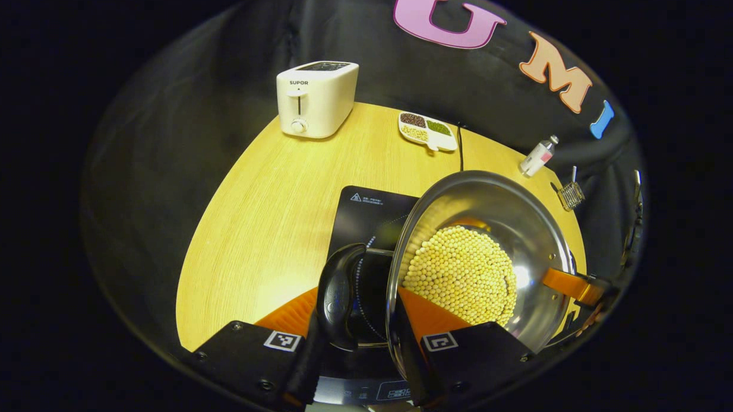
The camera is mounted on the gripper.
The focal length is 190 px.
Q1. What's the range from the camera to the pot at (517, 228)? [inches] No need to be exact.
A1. 8 inches.

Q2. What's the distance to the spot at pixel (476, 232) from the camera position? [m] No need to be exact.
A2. 0.21 meters.

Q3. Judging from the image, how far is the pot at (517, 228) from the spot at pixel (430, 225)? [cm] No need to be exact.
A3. 14 centimeters.

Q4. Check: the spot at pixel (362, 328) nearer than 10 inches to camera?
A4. Yes.

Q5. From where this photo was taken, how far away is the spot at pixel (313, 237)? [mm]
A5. 248 millimeters.

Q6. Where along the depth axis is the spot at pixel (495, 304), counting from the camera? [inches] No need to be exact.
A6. 6 inches.

